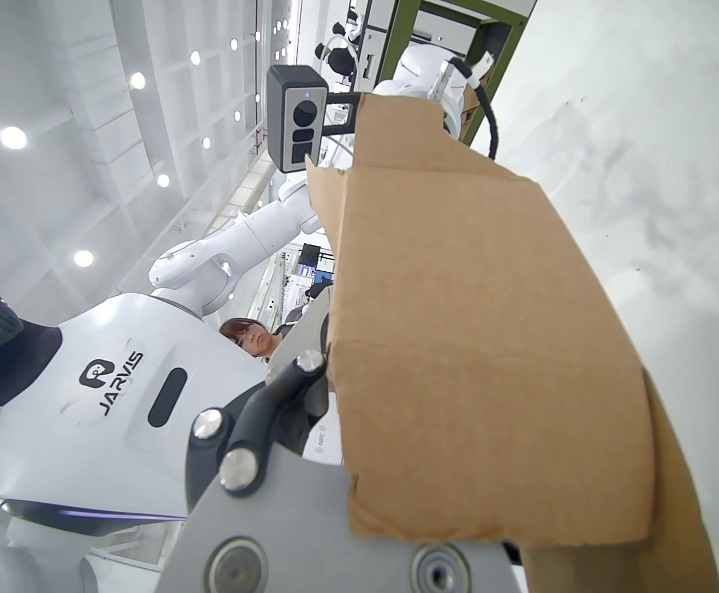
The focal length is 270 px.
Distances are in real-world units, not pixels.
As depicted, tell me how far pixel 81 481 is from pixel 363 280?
378 millimetres

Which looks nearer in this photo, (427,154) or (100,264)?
(427,154)

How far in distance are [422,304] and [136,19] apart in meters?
5.659

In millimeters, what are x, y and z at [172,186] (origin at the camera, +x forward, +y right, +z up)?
(4698, -3187, 1755)

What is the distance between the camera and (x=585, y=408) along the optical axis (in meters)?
0.053

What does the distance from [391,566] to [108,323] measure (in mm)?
430

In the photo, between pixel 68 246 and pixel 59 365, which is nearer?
pixel 59 365

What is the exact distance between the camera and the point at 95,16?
2.897m

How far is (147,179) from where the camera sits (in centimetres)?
423.8

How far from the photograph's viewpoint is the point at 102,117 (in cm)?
340.0

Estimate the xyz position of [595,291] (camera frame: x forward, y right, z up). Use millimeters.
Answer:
(70, 69, -2)

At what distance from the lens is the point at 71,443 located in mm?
241

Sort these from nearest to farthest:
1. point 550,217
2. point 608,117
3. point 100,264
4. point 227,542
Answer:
point 227,542
point 550,217
point 608,117
point 100,264

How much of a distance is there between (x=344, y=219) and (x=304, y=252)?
5.720 metres

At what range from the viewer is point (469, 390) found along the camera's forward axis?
0.181 feet

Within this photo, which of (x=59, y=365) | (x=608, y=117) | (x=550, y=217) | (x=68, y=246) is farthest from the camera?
(x=68, y=246)

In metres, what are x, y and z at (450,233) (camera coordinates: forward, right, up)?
(0.083, 0.032, 0.016)

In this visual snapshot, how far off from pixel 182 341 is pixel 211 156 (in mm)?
6467

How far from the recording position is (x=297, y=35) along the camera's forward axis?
5.570 metres

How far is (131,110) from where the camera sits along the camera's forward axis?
12.410 feet

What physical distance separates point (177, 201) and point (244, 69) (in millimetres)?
3429

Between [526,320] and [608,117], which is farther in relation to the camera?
[608,117]

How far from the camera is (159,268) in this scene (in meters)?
0.455
